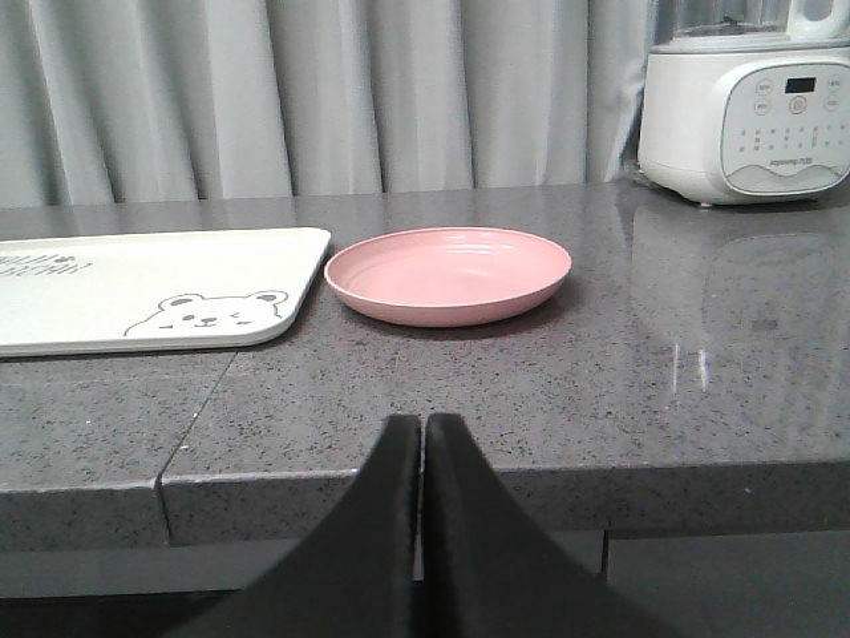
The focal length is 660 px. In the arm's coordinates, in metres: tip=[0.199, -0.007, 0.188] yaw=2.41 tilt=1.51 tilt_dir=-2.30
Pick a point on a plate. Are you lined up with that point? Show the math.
Plate: pixel (429, 278)
Spot straight below the gripper: below the picture
Gap right in the picture ~ 0.003 m
Gap up in the picture ~ 0.420 m
Picture right, in the arm's axes = (cos(yaw), sin(yaw)) = (cos(2.41), sin(2.41)) = (-0.744, 0.668)
Picture up, in the arm's axes = (-sin(yaw), cos(yaw)) = (-0.668, -0.744)
Move = gap right * picture right + gap up * picture up = 0.003 * (-0.744, 0.668) + 0.420 * (-0.668, -0.744) = (-0.283, -0.310) m
Target = tip + move = (0.199, -0.007) + (-0.283, -0.310) = (-0.084, -0.317) m
Length of the move = sqrt((-0.283)**2 + (-0.310)**2) = 0.420 m
Lined up (within 0.02 m)? 0.420 >= 0.02, so no
